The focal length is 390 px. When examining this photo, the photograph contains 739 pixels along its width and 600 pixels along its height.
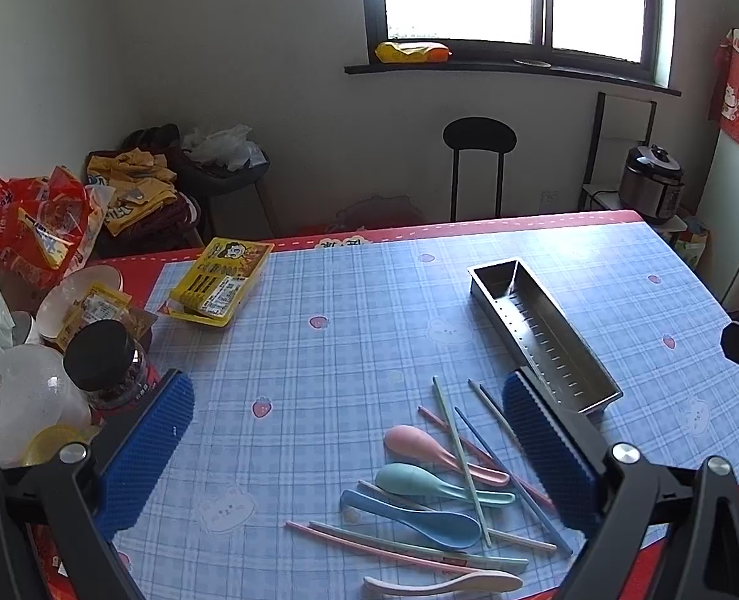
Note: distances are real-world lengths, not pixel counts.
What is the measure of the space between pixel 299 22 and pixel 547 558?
1421 millimetres

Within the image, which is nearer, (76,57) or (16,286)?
(16,286)

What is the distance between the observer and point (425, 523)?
0.341 metres

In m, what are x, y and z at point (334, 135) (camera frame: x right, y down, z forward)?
(-0.121, -0.580, 1.282)

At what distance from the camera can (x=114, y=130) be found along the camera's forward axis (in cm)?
94.8

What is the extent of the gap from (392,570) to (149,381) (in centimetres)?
33.8

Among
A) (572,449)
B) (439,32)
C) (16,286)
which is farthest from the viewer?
(439,32)

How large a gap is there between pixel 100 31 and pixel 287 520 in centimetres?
136.6

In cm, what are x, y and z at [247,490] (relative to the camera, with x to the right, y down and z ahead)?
(-13.3, 21.6, 38.1)

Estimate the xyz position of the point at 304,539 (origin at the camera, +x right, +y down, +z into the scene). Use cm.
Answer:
(-6.3, 24.9, 34.0)

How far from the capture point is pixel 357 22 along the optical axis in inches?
40.58

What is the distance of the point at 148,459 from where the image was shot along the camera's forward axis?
8.4 cm

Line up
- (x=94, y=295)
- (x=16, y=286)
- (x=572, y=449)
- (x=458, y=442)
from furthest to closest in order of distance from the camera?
(x=16, y=286) > (x=94, y=295) > (x=458, y=442) > (x=572, y=449)

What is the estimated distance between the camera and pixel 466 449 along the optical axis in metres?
0.412

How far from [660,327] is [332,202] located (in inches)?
47.74

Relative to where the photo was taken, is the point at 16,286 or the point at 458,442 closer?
the point at 458,442

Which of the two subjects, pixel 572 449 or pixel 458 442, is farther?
pixel 458 442

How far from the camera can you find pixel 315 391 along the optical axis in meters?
0.479

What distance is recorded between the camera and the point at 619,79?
3.872ft

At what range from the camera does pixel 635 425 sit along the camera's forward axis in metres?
0.398

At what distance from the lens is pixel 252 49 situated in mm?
1039

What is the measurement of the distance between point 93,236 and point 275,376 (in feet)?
2.004

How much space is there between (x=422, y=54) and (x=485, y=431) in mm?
1186
